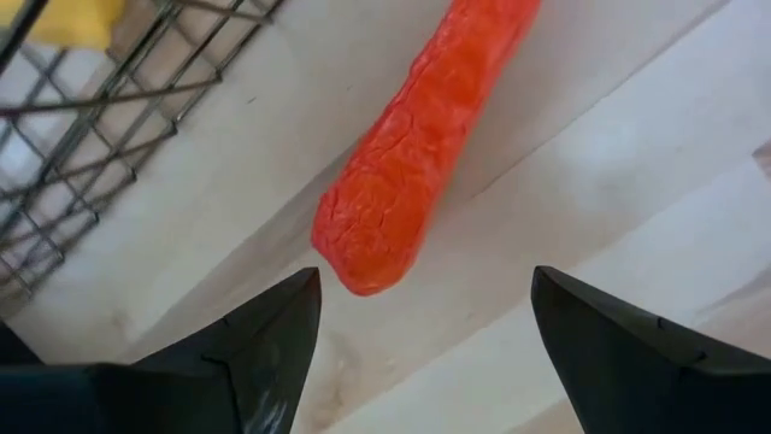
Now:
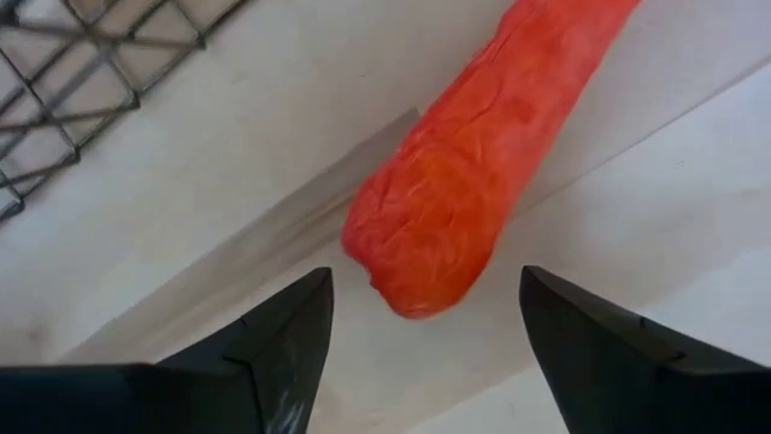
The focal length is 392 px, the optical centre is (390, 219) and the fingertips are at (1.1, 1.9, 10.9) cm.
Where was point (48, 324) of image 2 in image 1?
[127, 312]
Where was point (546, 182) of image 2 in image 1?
[506, 157]
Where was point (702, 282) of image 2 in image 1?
[651, 224]
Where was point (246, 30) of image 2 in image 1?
[253, 62]
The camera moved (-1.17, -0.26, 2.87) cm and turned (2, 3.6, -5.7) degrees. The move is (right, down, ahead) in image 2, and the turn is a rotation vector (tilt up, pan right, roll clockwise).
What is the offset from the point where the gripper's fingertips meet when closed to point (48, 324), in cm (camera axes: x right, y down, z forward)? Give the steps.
Same point in image 1: (127, 312)
Lens distortion: small
With the camera's turn undone = (127, 312) rotated by (-2, -3.6, 5.7) degrees = (78, 302)
Parallax in x = 78 - 48 = 30 px
Pixels from centre = 78 - 390 = -312 px
Depth = (focal length * move right - pixels from centre * move ahead) / parallax = (392 * (-1.17) - (-312) * 2.87) / 30 = (-458.64 - (-895.44)) / 30 = 436.8 / 30 = 14.6 cm
Right of the camera ~ -12.9 cm
Down from the camera ~ 3.9 cm
Offset = (right, down, depth) - fingertips = (-12.9, 3.9, 14.6) - (1.1, 1.9, 10.9) = (-14.0, 2.0, 3.7) cm
If I closed now, would that point be between the fingertips? no
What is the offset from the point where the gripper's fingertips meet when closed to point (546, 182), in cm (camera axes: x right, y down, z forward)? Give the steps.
Same point in image 1: (506, 157)
Lens distortion: small
With the camera's turn undone = (506, 157) rotated by (-2, -3.6, 5.7) degrees = (484, 182)
Parallax in x = 484 - 546 = -62 px
Pixels from centre = 484 - 390 = 94 px
Depth = (focal length * move right - pixels from centre * move ahead) / parallax = (392 * (-1.17) - 94 * 2.87) / (-62) = (-458.64 - 269.78) / (-62) = -728.42 / (-62) = 11.7 cm
Right of the camera = (x - centre x) * depth / focal length = (546 - 390) * 11.7 / 392 = 4.7 cm
Down from the camera = (y - centre y) * depth / focal length = (182 - 219) * 11.7 / 392 = -1.1 cm
Offset = (right, down, depth) - fingertips = (4.7, -1.1, 11.7) - (1.1, 1.9, 10.9) = (3.6, -3.0, 0.8) cm
If I closed now, would that point be between the fingertips? no
